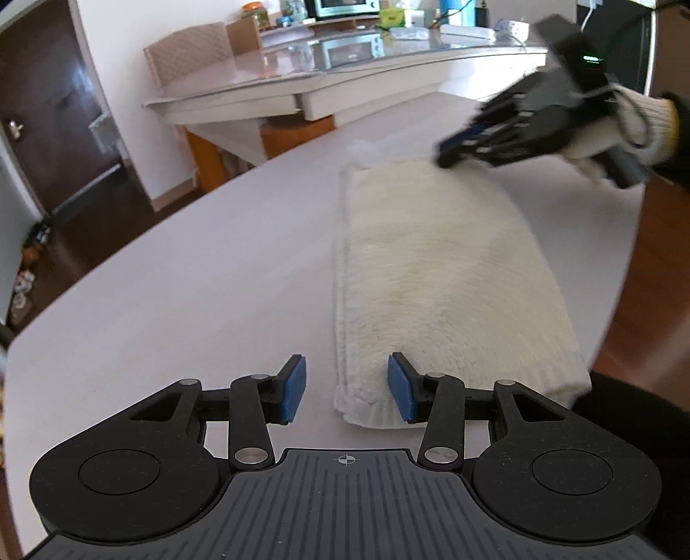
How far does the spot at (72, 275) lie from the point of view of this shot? Around 1407 mm
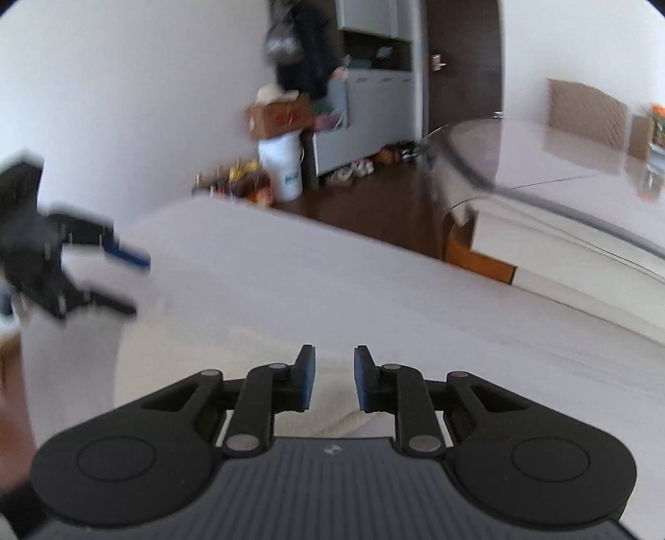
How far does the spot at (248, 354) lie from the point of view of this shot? Around 221 mm
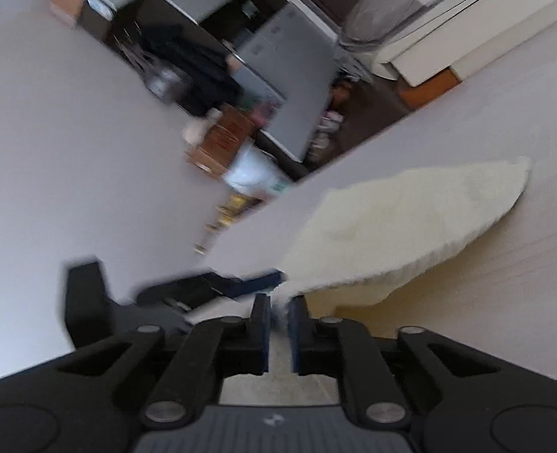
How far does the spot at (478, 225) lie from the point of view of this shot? Around 214 mm
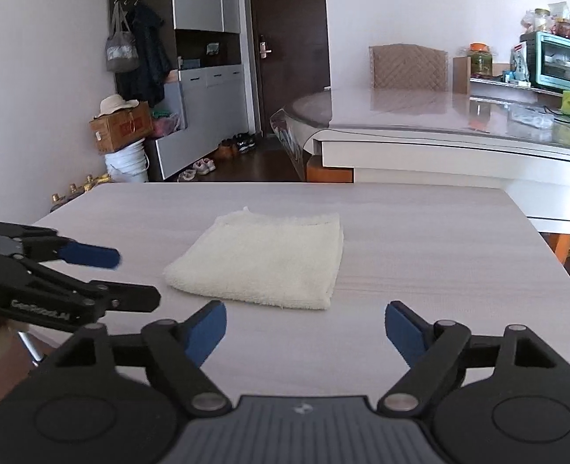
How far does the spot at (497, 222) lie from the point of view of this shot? Around 344 mm
